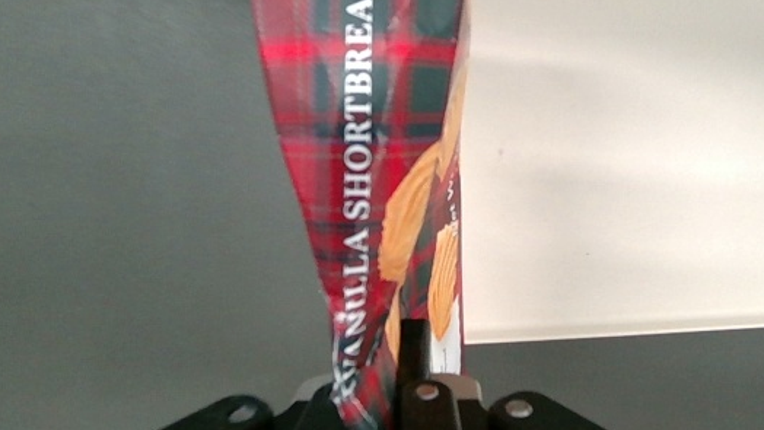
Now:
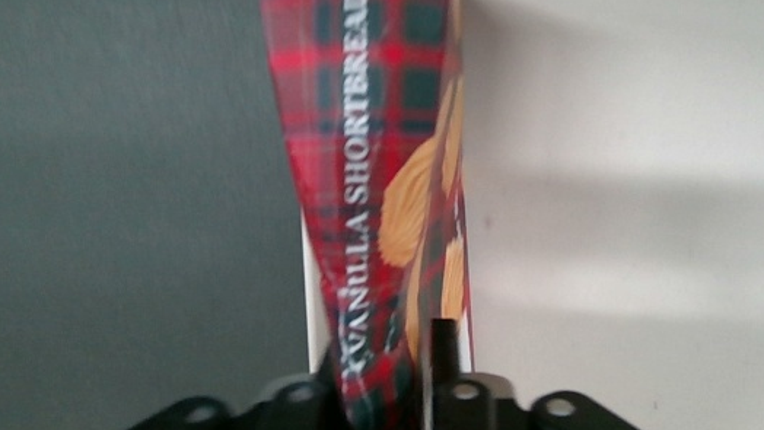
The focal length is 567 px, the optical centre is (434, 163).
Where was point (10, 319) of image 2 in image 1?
[221, 205]
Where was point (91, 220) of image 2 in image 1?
[271, 147]
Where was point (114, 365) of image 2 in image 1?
[282, 232]
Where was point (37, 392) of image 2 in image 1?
[236, 248]
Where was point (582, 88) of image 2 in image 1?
[550, 77]
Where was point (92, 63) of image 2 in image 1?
hidden
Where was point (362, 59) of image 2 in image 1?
moved
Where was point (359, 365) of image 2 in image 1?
moved
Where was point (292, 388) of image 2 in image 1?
on the gripper
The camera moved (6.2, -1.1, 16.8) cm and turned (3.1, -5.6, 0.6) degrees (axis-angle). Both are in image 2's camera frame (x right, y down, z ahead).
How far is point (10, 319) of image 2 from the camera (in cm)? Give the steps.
Match in image 1: (221, 205)
Lens distortion: small
With the camera's turn undone = (221, 205) rotated by (-3.1, 5.6, -0.6) degrees = (282, 236)
Parallax in x = 282 − 10 = 272 px
Pixels from centre = 282 − 434 = -152 px
Depth = (focal length × move right − pixels from centre × move ahead) / parallax = (567 × 6.2 − (-152) × 16.8) / 272 = (3515.4 − (-2553.6)) / 272 = 6069 / 272 = 22.3 cm
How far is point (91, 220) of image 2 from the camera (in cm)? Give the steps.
Match in image 1: (271, 147)
Lens distortion: small
With the camera's turn undone = (271, 147) rotated by (-3.1, 5.6, -0.6) degrees = (330, 179)
Parallax in x = 330 − 91 = 239 px
Pixels from centre = 330 − 434 = -104 px
Depth = (focal length × move right − pixels from centre × move ahead) / parallax = (567 × 6.2 − (-104) × 16.8) / 239 = (3515.4 − (-1747.2)) / 239 = 5262.6 / 239 = 22.0 cm
